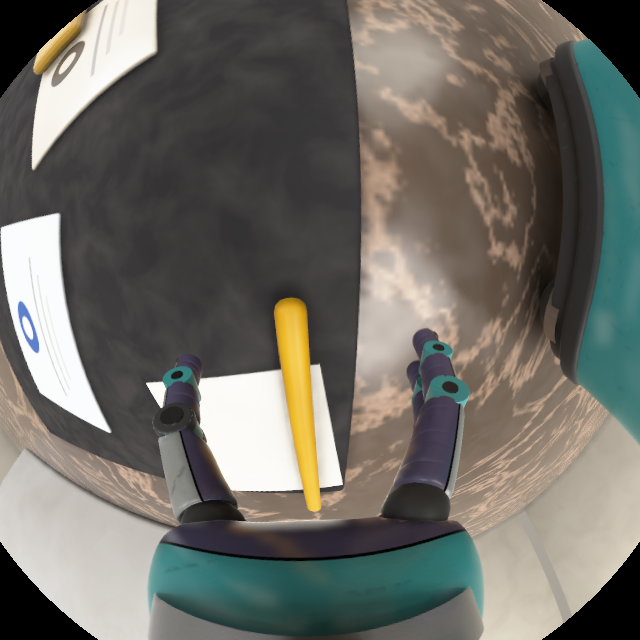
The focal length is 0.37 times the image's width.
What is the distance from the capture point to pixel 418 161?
0.458ft

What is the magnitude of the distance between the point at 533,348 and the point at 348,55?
0.379 meters

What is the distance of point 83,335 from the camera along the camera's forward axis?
0.163 meters

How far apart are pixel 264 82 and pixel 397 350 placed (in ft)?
0.801

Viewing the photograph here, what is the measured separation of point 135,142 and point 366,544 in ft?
0.801

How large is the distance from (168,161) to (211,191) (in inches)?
1.84

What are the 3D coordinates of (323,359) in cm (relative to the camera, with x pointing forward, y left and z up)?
(18.7, -0.3, -3.2)

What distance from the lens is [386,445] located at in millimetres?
263

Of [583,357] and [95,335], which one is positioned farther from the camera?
[95,335]

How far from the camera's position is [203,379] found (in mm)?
187

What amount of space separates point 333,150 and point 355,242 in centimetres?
6.6

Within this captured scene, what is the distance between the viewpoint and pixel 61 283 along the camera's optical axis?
0.133 m

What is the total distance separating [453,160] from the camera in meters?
0.138

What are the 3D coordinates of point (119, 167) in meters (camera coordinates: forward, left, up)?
(0.109, 0.160, 0.122)

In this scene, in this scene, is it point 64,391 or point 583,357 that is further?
point 64,391

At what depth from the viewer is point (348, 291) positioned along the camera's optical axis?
0.543 ft

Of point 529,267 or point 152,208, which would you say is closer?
point 152,208

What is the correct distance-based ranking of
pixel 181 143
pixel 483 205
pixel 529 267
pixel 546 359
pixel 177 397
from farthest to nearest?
pixel 546 359 → pixel 529 267 → pixel 483 205 → pixel 181 143 → pixel 177 397

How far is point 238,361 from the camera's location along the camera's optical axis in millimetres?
183

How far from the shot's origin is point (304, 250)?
0.152 meters

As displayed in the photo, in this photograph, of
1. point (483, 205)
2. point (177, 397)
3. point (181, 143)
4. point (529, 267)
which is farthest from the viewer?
point (529, 267)

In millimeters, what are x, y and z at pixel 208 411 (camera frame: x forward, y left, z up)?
(203, 111, -91)

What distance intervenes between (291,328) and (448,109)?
223 millimetres
